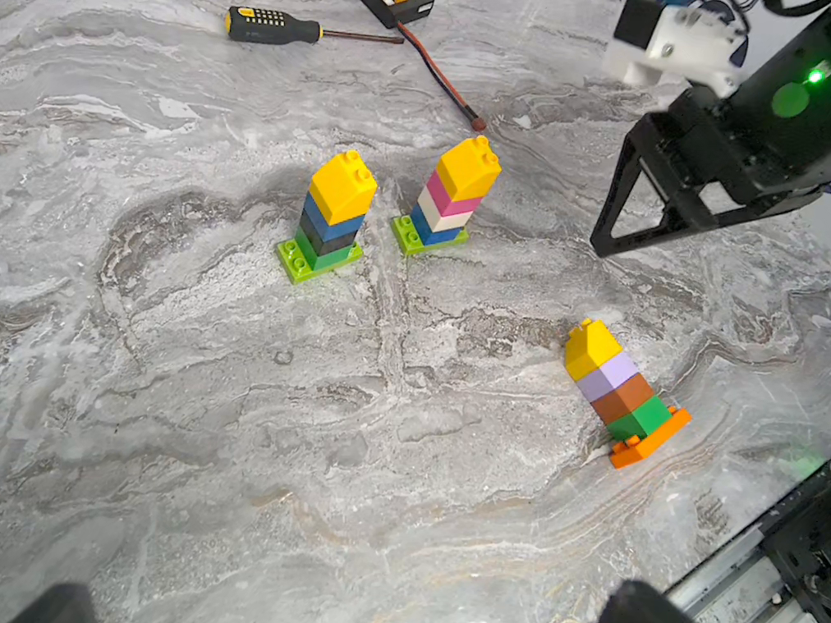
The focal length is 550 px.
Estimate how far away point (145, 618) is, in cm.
30.7
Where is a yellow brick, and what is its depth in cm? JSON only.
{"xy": [341, 184], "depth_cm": 36.9}
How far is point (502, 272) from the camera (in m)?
0.485
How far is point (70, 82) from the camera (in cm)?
46.3
